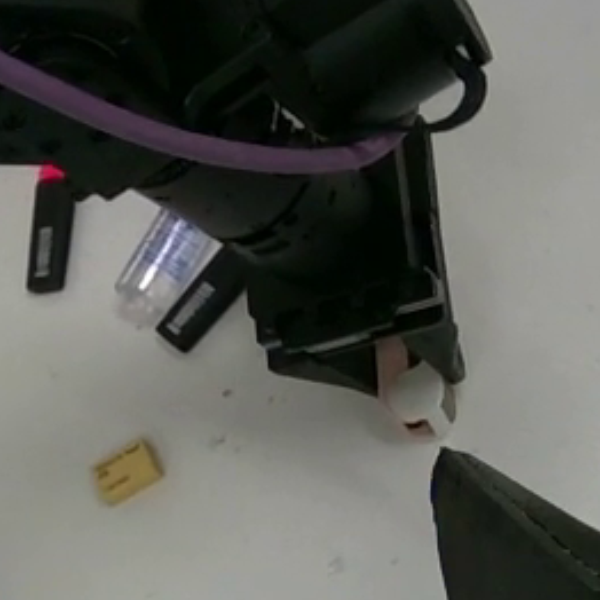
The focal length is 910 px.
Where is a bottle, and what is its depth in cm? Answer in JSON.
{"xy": [168, 255], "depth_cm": 50.0}
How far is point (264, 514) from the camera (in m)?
0.445
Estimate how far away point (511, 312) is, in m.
0.447
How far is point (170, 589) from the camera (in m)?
0.445
